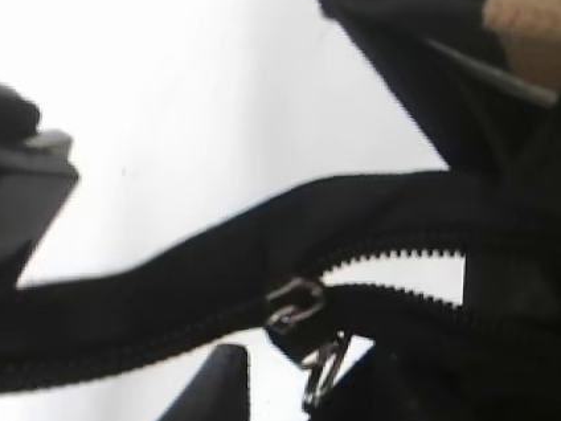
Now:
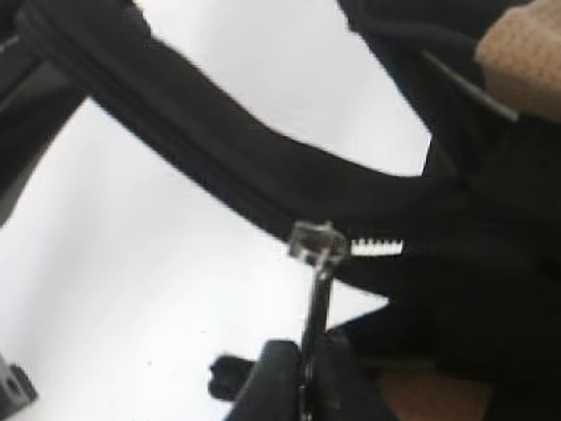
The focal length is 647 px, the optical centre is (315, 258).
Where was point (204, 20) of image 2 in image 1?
[215, 48]
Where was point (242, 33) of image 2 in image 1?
[256, 54]
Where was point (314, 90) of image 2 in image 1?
[339, 100]
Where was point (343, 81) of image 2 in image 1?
[368, 84]
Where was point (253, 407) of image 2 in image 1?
on the gripper
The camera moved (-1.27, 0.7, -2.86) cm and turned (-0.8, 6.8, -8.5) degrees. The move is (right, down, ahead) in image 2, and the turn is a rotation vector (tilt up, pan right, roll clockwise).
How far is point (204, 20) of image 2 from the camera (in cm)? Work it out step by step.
In image 1: (215, 48)
Lens distortion: small
With the camera's turn undone = (215, 48) rotated by (0.8, -6.8, 8.5) degrees = (168, 14)
Shift in x = 168 - 204 = -36 px
Pixels from centre = 168 - 315 = -147 px
Depth = (focal length * move right - pixels from centre * move ahead) / shift = (647 * (-1.27) - (-147) * (-2.86)) / (-36) = (-821.69 - 420.42) / (-36) = -1242.11 / (-36) = 34.5 cm
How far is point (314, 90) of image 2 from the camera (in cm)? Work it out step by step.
In image 1: (339, 100)
Lens distortion: small
With the camera's turn undone = (339, 100) rotated by (0.8, -6.8, 8.5) degrees = (286, 90)
Shift in x = 286 - 314 = -28 px
Pixels from centre = 286 - 315 = -29 px
Depth = (focal length * move right - pixels from centre * move ahead) / shift = (647 * (-1.27) - (-29) * (-2.86)) / (-28) = (-821.69 - 82.94) / (-28) = -904.63 / (-28) = 32.3 cm
